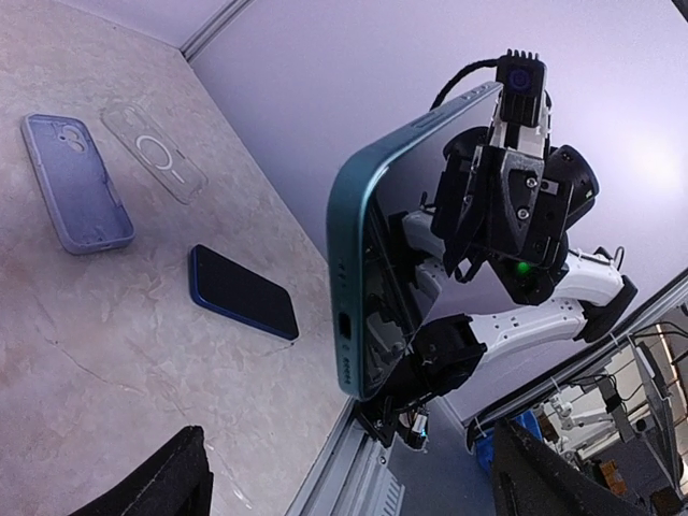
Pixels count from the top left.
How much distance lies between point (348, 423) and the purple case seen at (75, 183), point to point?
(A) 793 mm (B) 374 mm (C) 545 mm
(B) 374 mm
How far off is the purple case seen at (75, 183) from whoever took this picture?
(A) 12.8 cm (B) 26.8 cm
(B) 26.8 cm
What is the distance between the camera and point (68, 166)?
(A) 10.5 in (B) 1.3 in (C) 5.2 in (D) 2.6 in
(A) 10.5 in
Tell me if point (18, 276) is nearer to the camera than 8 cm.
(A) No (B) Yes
(A) No
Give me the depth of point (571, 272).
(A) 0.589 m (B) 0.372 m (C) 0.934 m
(B) 0.372 m
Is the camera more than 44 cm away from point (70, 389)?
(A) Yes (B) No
(B) No
